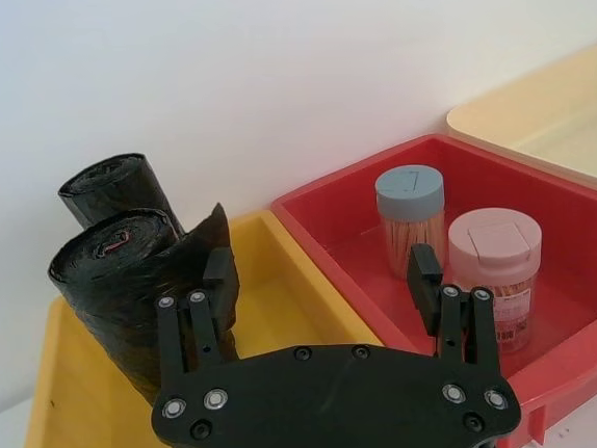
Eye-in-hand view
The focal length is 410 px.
> What depth does the camera see the spot at pixel (208, 412) at? (Unit: inches) No need to be exact. Answer in JSON.
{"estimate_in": 4}
> Is the red bin located at (337, 230) at less than 10 inches from the camera? Answer in JSON.
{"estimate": false}
> What depth would a depth sensor at the camera report for the garbage bag located at (114, 282)? (Unit: inches) No need to be exact. Answer in JSON.
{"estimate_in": 6}
> What's the z-distance of the blue-lidded jar located at (410, 191) from the camera? (Unit: inches) No need to be exact. Answer in JSON.
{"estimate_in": 12}
> From where the camera stands, is the yellow bin located at (62, 406) or the pink-lidded jar located at (495, 241) closer? Answer in JSON.
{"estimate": "pink-lidded jar"}
> I'd like the distance from the camera to the spot at pixel (282, 18). (Unit: inches) No need to be exact. Answer in JSON.
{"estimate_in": 12}
> Check if the spot at pixel (174, 429) is closer to camera than the spot at pixel (131, 37). Answer in JSON.
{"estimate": true}
